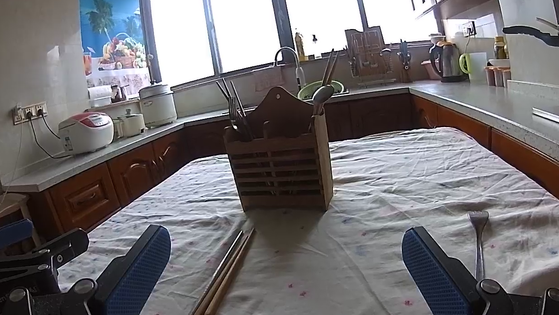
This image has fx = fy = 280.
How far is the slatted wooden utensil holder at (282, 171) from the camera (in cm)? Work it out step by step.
True size ~ 18.9 cm
Edges: (270, 90), (284, 207)
Size in the image = sqrt((284 - 270)**2 + (207 - 90)**2) = 118 px
Distance = focal length * true size / size in the image = 280 * 18.9 / 118 = 44.8 cm
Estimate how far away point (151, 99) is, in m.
1.806
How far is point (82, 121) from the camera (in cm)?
116.4
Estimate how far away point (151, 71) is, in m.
2.472
